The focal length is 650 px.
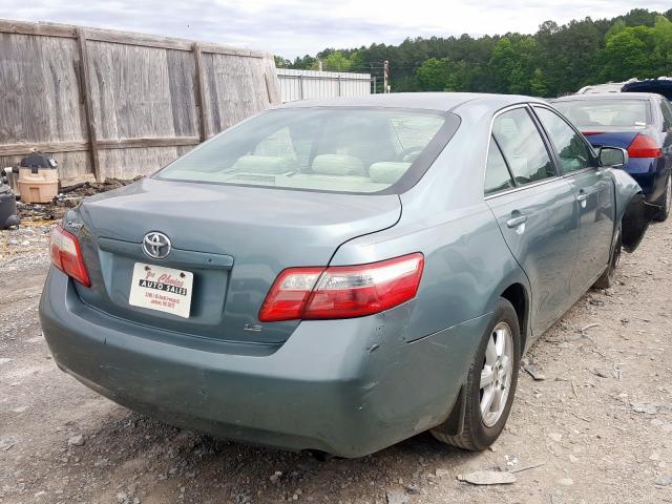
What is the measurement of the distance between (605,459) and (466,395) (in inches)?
31.1

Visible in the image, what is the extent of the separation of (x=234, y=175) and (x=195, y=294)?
2.66 ft

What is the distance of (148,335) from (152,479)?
0.77m

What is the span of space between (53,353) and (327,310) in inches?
51.6

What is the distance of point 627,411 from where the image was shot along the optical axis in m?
3.29

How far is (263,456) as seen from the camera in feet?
9.39

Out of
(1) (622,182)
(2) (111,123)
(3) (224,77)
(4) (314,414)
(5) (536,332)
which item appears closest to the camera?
(4) (314,414)

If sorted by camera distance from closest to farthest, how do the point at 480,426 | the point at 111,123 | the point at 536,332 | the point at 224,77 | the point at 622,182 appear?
1. the point at 480,426
2. the point at 536,332
3. the point at 622,182
4. the point at 111,123
5. the point at 224,77

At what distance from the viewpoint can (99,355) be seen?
94.3 inches

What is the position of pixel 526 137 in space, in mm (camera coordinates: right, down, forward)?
(1034, -624, 3553)

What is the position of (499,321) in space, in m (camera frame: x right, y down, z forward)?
(0.68, 0.29, 2.72)

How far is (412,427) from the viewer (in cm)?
231

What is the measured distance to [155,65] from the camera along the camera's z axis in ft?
37.7

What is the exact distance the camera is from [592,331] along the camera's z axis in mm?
4438

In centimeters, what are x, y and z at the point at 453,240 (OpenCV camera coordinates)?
(44, -4, 244)

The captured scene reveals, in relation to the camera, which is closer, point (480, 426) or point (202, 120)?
point (480, 426)

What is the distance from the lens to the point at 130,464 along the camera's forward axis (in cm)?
282

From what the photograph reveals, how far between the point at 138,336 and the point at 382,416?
904 mm

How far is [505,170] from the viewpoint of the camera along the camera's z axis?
3.11m

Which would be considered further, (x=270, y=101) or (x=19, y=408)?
(x=270, y=101)

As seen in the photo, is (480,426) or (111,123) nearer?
(480,426)

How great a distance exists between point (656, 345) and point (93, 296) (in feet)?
11.2

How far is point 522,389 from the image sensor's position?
3.55 m
